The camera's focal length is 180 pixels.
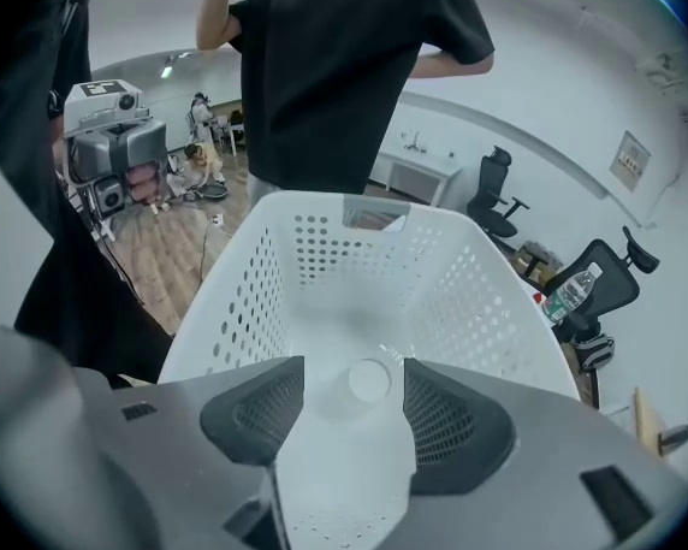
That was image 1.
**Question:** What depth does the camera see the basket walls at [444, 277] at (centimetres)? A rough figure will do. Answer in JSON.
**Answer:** {"value_cm": 25}

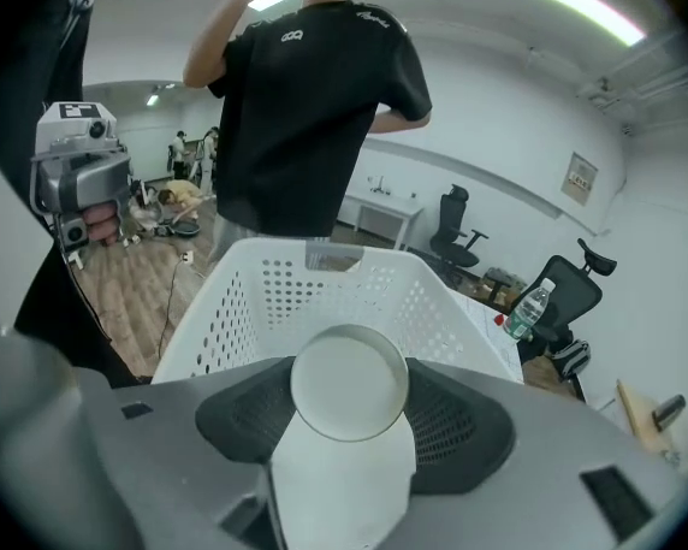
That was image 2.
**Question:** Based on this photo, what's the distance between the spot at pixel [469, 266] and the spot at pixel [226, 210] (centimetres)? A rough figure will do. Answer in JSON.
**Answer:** {"value_cm": 219}

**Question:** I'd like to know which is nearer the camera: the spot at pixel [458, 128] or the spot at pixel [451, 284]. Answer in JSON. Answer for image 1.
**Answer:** {"value": "spot at pixel [451, 284]"}

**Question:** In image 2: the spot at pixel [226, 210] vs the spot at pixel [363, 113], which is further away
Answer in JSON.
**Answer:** {"value": "spot at pixel [226, 210]"}

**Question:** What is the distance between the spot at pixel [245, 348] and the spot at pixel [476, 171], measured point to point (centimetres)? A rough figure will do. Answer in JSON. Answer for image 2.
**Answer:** {"value_cm": 277}

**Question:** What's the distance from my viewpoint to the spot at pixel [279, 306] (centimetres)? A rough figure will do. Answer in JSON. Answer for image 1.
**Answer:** {"value_cm": 26}

